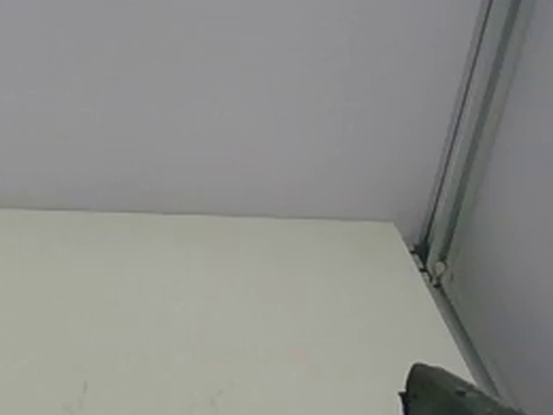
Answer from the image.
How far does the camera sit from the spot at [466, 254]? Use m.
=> 0.780 meters
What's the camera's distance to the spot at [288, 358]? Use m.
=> 0.607 meters
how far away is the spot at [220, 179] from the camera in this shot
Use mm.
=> 767 millimeters
